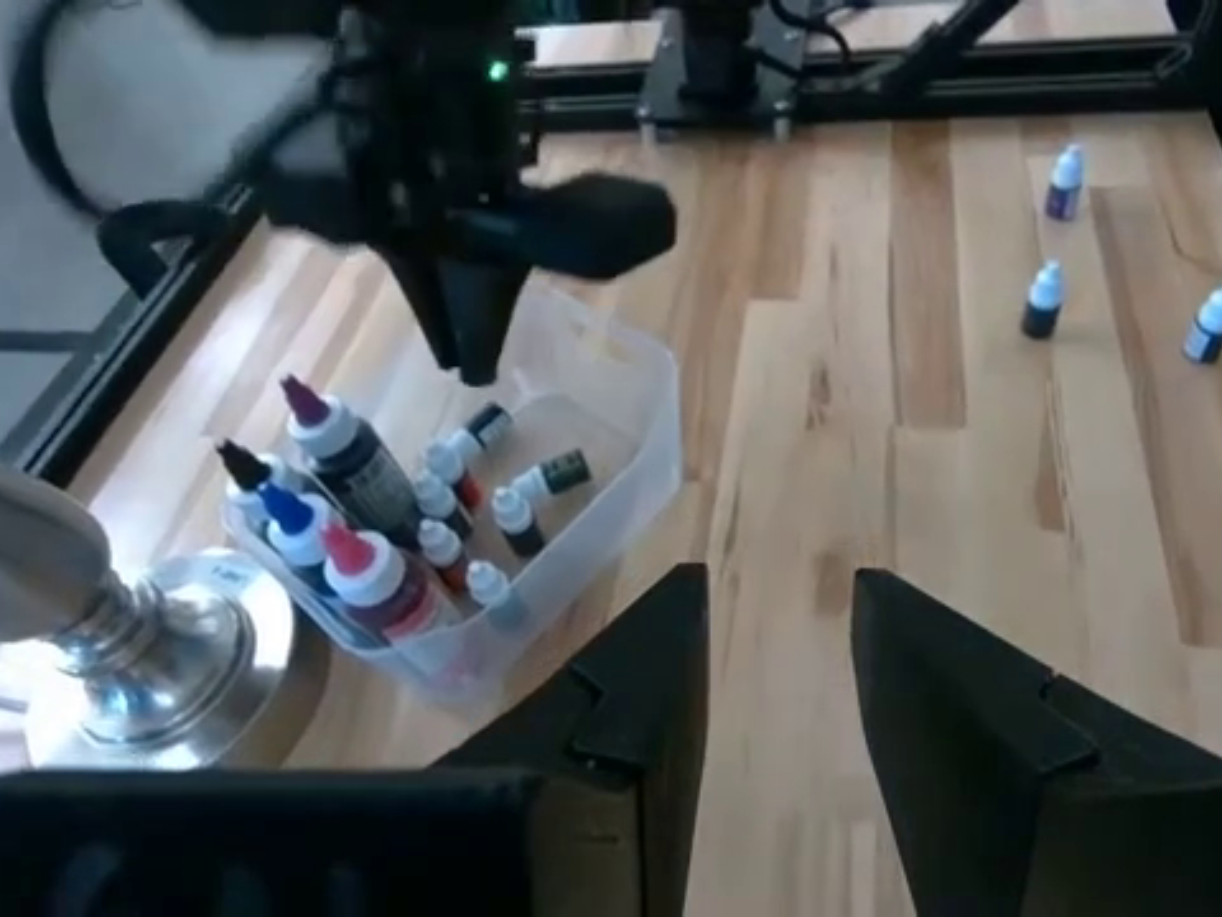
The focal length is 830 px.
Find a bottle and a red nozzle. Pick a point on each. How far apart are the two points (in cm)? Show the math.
Bottle: at (365, 482), depth ~ 39.2 cm
Red nozzle: at (309, 408), depth ~ 36.7 cm
Difference across the image ~ 3.7 cm
Depth difference = 39.2 - 36.7 = 2.5 cm
Straight-line distance = sqrt(difference across the image**2 + depth difference**2) = sqrt(3.7**2 + 2.5**2) = 4.5 cm
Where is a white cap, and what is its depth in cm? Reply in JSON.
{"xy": [1050, 278], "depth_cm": 47.0}
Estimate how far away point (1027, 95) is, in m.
0.629
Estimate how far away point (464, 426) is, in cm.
48.2
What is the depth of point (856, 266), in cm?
55.4
